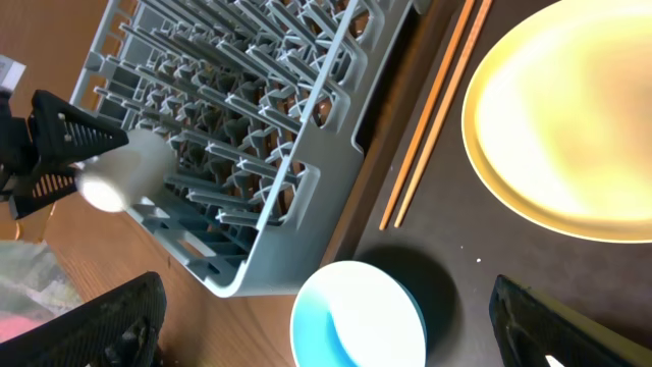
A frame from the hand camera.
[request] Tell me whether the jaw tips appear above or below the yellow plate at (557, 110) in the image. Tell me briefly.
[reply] In the image, the jaw tips are below the yellow plate at (557, 110).
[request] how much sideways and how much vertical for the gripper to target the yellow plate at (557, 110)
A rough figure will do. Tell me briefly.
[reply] Adjust 0.18 m right and 0.02 m up.
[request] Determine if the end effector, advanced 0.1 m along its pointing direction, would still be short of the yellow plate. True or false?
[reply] true
